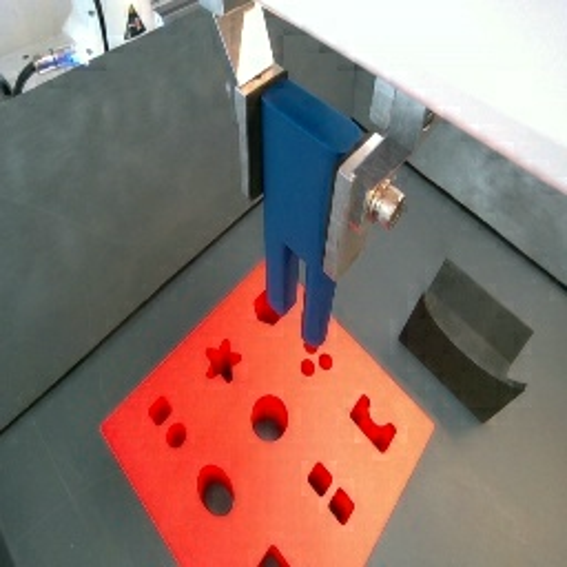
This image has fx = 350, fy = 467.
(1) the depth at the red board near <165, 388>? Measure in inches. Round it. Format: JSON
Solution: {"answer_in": 13}
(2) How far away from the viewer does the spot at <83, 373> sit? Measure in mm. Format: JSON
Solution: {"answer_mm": 393}
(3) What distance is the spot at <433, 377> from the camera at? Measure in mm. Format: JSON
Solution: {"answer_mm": 420}
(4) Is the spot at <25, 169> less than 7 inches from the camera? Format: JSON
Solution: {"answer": false}
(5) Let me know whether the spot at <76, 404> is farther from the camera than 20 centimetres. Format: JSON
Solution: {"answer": true}
